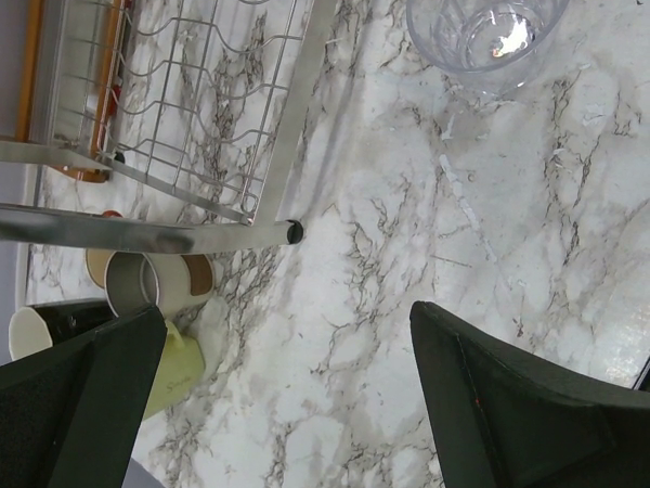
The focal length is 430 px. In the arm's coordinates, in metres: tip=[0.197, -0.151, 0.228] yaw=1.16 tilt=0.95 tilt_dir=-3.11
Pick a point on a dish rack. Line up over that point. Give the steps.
Dish rack: at (179, 92)
Going straight down, the gripper lands at: (435, 269)
Offset right in the image ≈ -0.270 m
Offset up in the image ≈ 0.181 m
Image right, in the arm's axes = (cos(yaw), sin(yaw)) = (cos(1.16), sin(1.16)) = (0.399, 0.917)
Image up, in the arm's axes = (-sin(yaw), cos(yaw)) = (-0.917, 0.399)
Move = offset right × image right + offset up × image up = -0.270 × (0.399, 0.917) + 0.181 × (-0.917, 0.399) = (-0.274, -0.175) m
New position = tip + move = (0.197, -0.151) + (-0.274, -0.175) = (-0.077, -0.326) m
Length of the move = √((-0.274)² + (-0.175)²) = 0.325 m
Lined up before moving (within 0.02 m)? 0.325 ≥ 0.02, so no
